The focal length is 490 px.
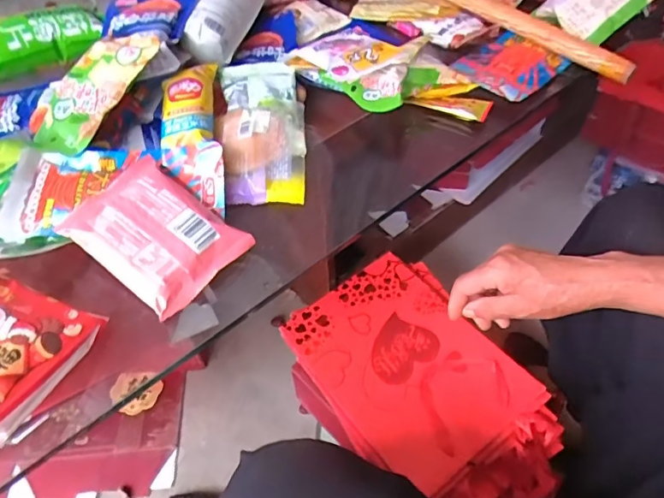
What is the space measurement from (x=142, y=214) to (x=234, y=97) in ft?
0.637

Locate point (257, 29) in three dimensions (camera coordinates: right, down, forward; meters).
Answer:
(-0.102, -0.298, 0.665)

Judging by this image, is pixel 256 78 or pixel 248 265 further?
pixel 248 265

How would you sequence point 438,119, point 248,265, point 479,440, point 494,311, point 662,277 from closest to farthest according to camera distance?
point 662,277, point 494,311, point 479,440, point 438,119, point 248,265

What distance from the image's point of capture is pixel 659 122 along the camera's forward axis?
88.6 centimetres

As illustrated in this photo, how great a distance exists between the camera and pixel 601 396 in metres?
0.510

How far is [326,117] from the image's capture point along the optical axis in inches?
23.97

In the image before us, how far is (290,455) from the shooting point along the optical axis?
0.342 metres

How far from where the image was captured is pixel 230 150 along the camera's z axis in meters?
0.505

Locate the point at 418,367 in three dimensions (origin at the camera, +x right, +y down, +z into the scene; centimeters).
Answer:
(10.2, 14.0, 57.6)

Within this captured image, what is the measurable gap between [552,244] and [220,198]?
968 millimetres

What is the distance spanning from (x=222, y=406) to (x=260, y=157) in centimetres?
52.5

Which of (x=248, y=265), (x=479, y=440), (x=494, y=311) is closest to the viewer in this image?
(x=494, y=311)

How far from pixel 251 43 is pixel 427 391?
494 mm

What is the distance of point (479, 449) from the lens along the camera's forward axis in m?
0.509

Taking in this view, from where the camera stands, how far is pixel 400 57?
51.4cm

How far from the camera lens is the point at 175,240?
42.1 cm

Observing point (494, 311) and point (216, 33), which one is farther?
point (216, 33)

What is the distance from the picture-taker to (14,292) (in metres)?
0.394

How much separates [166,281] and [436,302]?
35.5cm

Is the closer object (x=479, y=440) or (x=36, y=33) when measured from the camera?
(x=479, y=440)

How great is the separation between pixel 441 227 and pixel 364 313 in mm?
385

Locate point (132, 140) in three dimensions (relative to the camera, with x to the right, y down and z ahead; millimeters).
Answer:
(-215, -117, 527)
